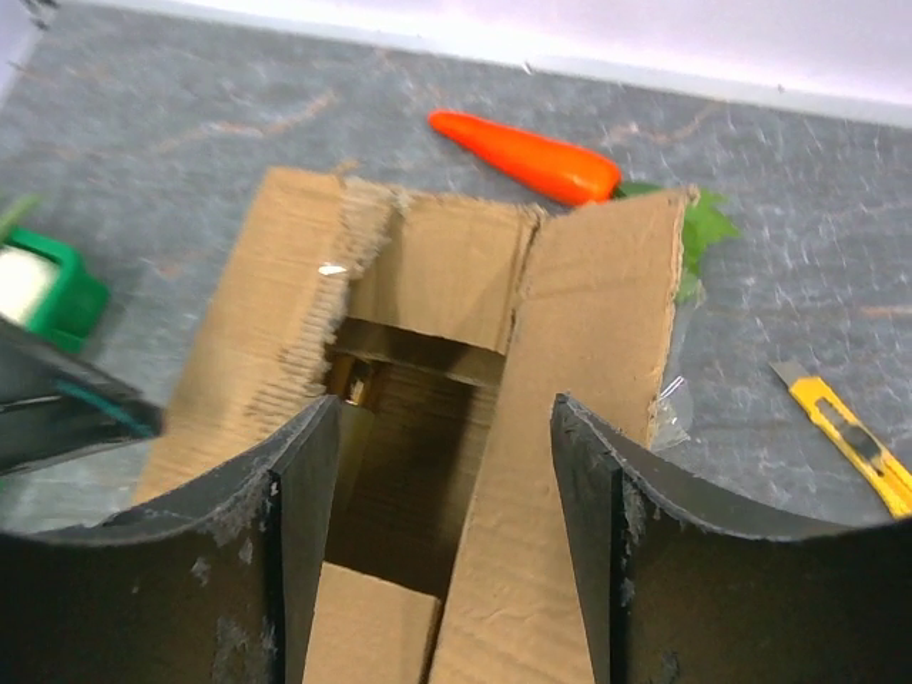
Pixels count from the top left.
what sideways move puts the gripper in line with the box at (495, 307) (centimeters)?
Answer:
2.5 centimetres to the right
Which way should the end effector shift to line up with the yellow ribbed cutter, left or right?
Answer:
right
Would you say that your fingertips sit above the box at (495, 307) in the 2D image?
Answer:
no
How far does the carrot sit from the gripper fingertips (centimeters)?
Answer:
32.7 centimetres
